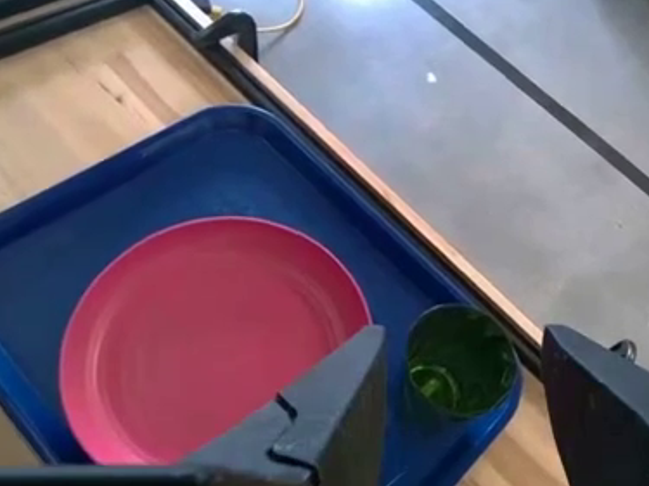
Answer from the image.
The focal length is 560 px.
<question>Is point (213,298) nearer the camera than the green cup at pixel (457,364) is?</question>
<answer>No</answer>
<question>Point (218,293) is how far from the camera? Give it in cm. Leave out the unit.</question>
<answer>54.4</answer>
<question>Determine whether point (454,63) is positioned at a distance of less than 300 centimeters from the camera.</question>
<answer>Yes</answer>
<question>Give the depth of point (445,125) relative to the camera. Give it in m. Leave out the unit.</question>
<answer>1.830</answer>
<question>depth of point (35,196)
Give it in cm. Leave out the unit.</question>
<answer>57.3</answer>
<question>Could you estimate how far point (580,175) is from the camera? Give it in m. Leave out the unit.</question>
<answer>1.767</answer>
